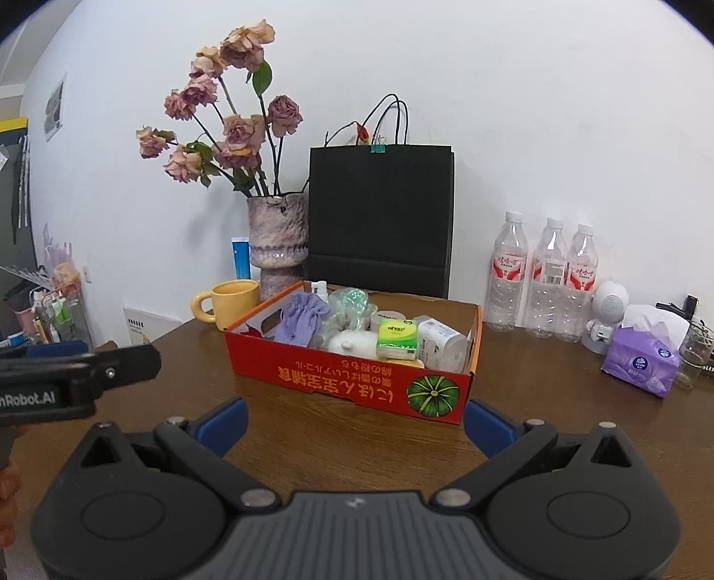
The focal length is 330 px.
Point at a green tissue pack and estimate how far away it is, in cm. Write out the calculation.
Pixel: (395, 337)
Edge pixels: (376, 337), (417, 341)
Apparent span = sqrt((417 - 376)^2 + (341 - 337)^2) = 41 px
Physical span: about 4.9 cm
Distance = focal length * physical span / apparent span = 330 * 4.9 / 41 = 39.4 cm
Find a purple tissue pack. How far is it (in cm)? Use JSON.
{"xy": [641, 362], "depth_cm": 37.4}
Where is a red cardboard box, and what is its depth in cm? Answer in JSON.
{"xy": [339, 379], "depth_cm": 39.0}
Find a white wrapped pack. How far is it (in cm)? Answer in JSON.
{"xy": [440, 346], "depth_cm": 42.8}
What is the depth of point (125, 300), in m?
1.132
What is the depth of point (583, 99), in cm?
39.9
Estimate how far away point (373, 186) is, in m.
0.516
